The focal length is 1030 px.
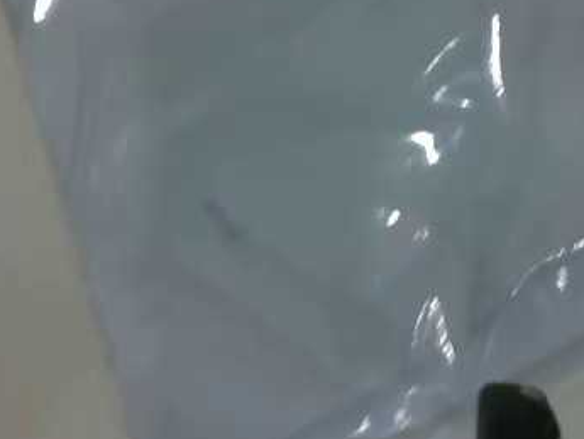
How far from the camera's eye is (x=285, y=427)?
10.59 inches

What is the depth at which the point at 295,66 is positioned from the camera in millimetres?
267

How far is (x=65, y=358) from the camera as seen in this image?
1.091 feet

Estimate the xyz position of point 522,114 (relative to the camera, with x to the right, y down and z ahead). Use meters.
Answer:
(0.050, -0.023, 0.223)

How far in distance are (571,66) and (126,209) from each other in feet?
0.489

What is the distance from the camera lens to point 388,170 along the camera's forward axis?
247 millimetres

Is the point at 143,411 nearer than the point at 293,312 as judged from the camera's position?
No

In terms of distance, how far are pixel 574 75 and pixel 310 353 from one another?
97 mm

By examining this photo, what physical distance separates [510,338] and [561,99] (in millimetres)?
53

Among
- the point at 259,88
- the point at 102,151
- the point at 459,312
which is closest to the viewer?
the point at 459,312

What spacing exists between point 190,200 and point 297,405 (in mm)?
67

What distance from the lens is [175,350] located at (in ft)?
0.975

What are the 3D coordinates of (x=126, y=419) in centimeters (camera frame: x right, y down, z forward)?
(-4.9, 5.9, 31.2)

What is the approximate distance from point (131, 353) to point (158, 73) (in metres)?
0.083

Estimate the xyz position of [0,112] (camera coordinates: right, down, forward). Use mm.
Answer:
(-99, -37, 357)

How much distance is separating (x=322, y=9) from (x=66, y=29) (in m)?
0.107

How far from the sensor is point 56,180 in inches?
13.24

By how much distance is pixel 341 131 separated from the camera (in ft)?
0.842

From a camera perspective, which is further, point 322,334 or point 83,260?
point 83,260

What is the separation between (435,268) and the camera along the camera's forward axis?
237 millimetres

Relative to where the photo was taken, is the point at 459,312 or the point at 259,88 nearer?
the point at 459,312

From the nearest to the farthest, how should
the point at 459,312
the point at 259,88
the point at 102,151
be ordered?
1. the point at 459,312
2. the point at 259,88
3. the point at 102,151

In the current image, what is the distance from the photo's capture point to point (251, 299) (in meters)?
0.277
